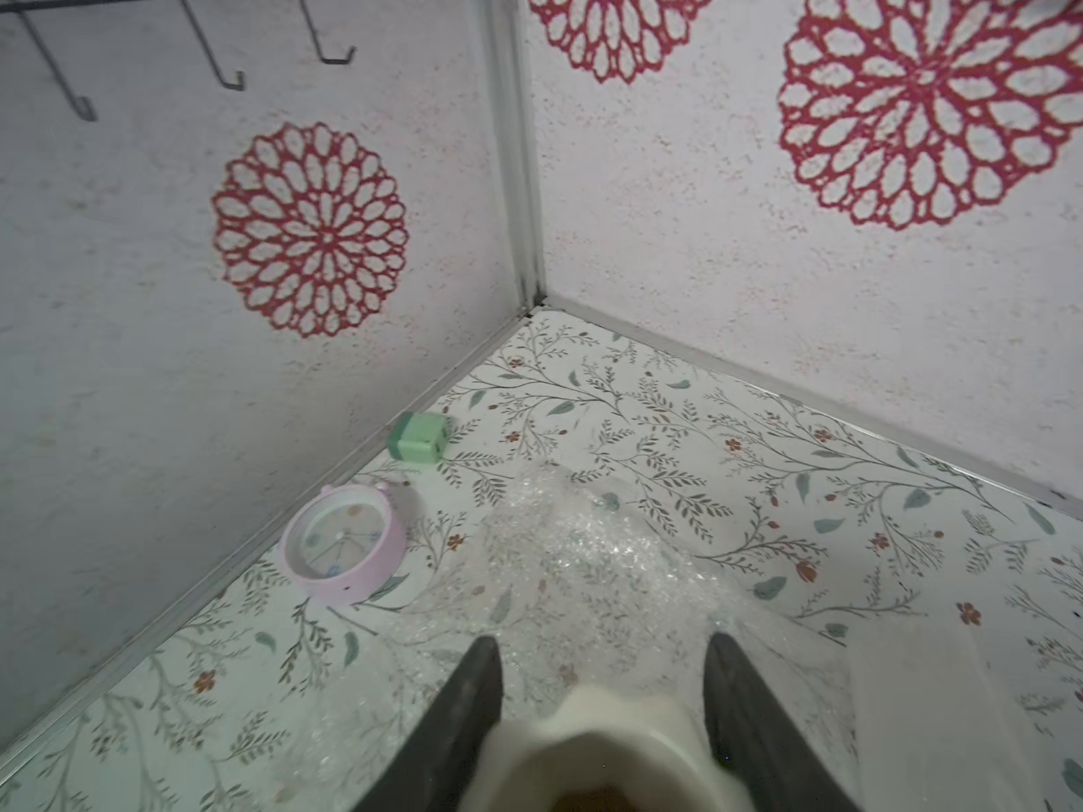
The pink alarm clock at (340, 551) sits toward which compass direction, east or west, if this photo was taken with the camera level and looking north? west
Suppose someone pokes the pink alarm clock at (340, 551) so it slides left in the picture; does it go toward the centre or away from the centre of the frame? away from the centre
